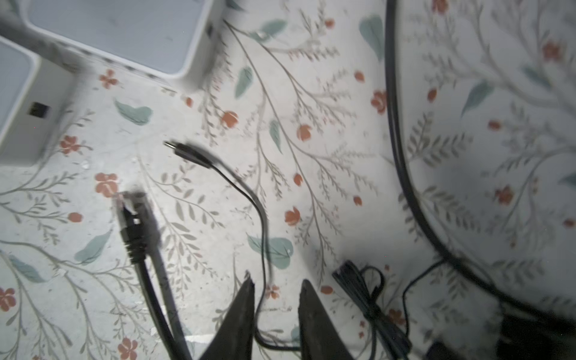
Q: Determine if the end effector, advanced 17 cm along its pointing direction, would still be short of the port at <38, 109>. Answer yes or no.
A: no
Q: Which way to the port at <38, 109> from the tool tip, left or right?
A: left
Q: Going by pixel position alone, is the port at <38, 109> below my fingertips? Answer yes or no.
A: no
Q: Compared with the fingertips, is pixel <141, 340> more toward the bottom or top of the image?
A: bottom
